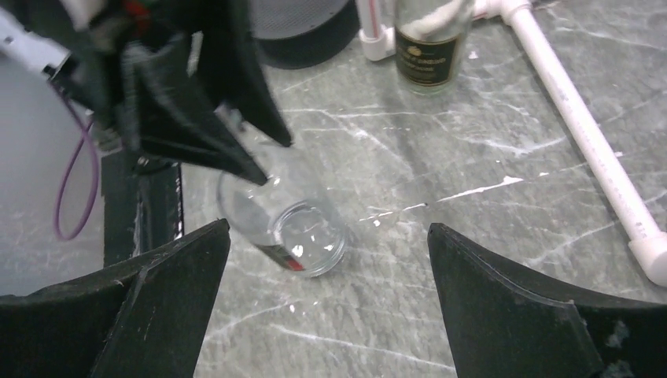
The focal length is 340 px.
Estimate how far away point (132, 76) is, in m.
0.135
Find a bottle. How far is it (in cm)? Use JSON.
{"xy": [432, 21], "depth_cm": 32.9}
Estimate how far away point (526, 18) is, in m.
0.424
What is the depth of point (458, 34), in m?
0.346
